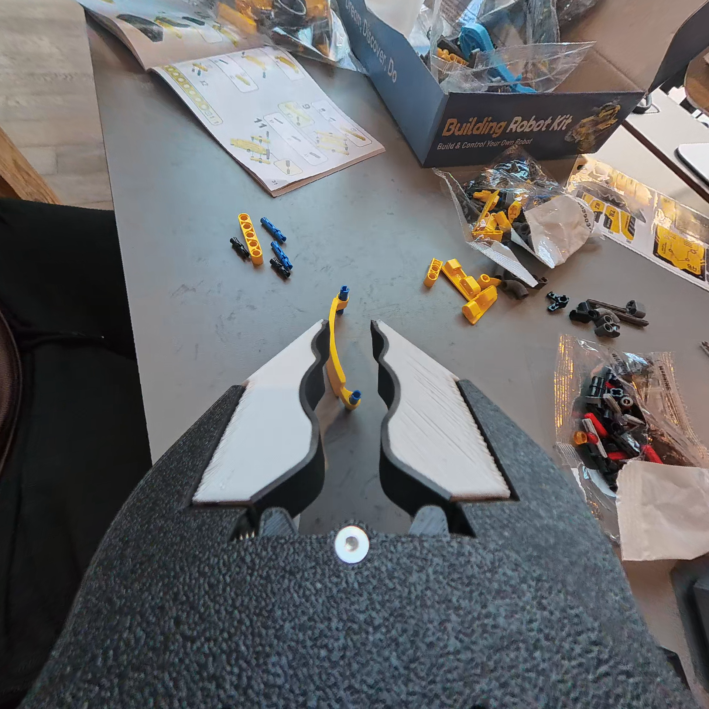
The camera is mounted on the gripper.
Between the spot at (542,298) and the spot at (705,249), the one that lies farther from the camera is the spot at (705,249).
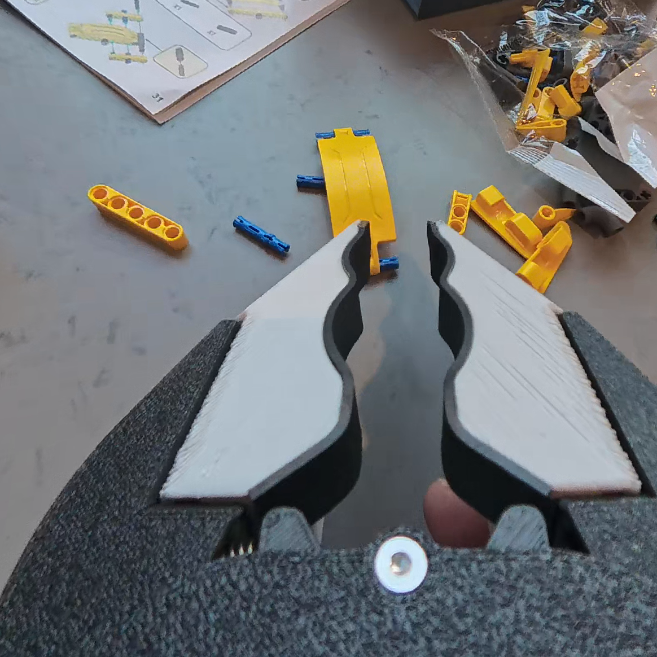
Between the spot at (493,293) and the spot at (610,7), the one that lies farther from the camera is the spot at (610,7).
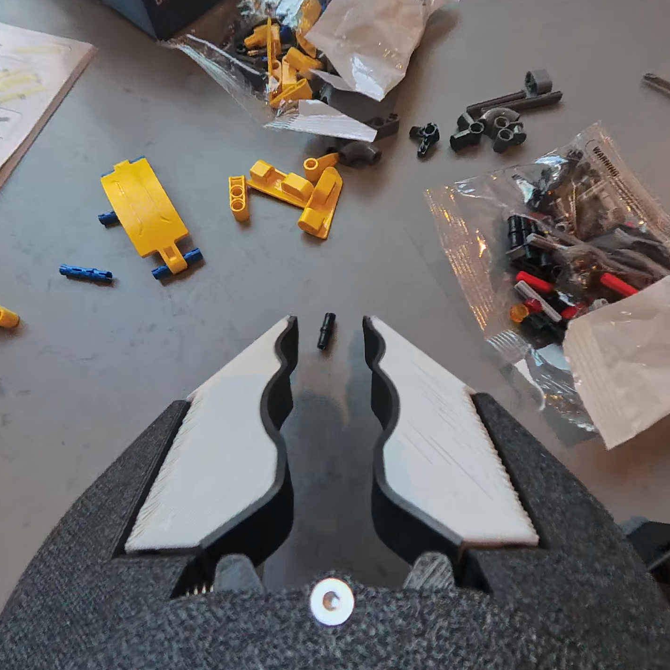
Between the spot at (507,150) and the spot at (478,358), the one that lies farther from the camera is the spot at (507,150).
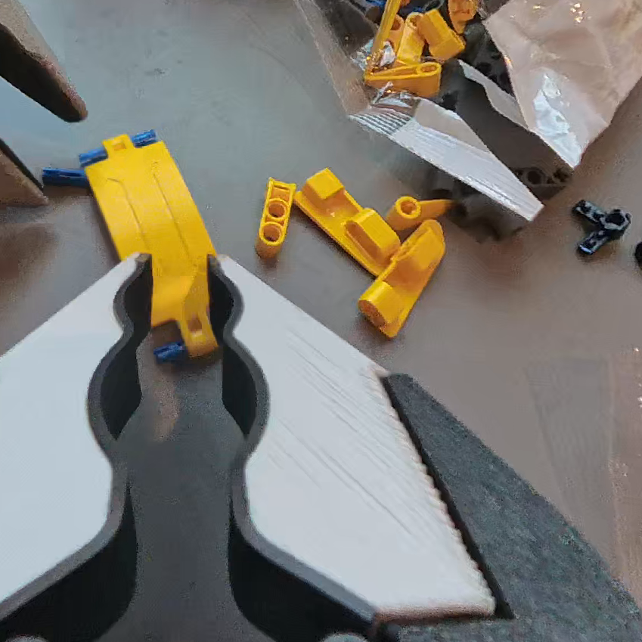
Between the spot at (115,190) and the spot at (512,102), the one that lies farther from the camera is the spot at (512,102).
